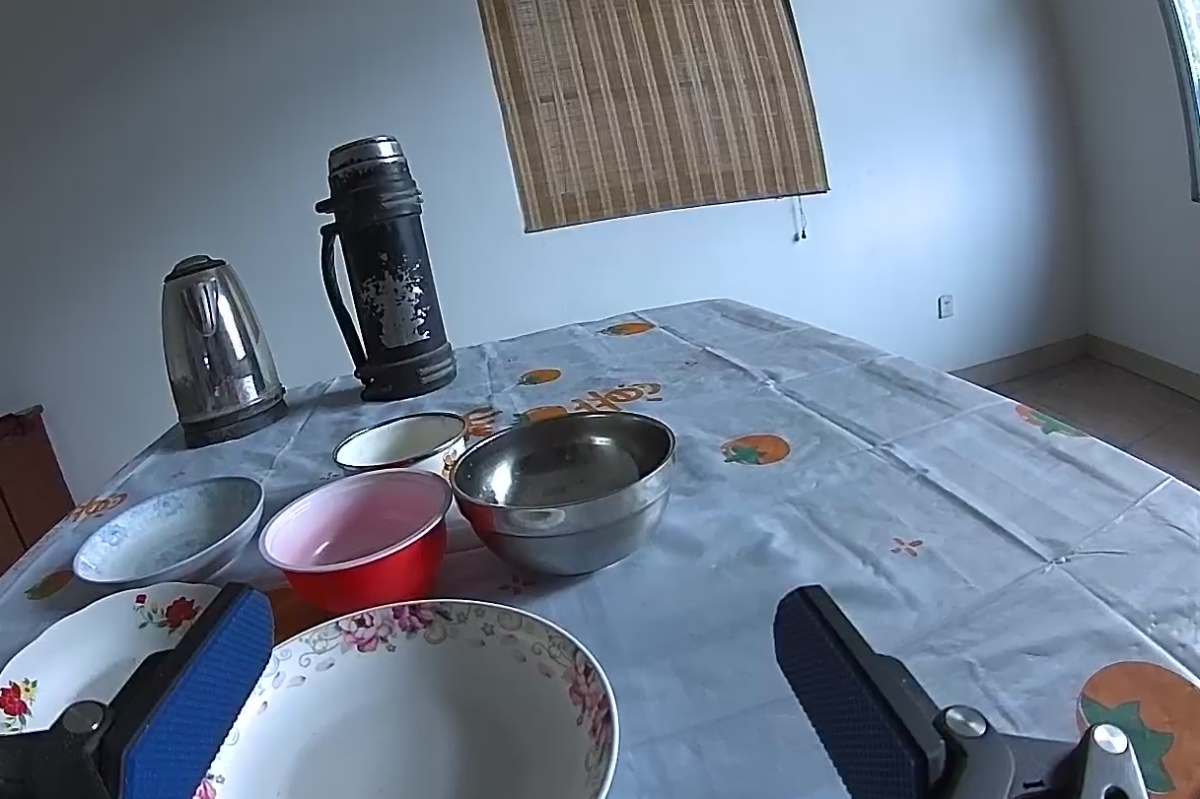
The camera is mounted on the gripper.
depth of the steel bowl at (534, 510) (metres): 0.286
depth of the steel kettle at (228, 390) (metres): 0.746
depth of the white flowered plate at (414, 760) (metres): 0.215
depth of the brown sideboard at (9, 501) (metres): 1.710
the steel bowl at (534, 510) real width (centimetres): 10.8
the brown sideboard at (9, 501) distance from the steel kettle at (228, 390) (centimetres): 190.3
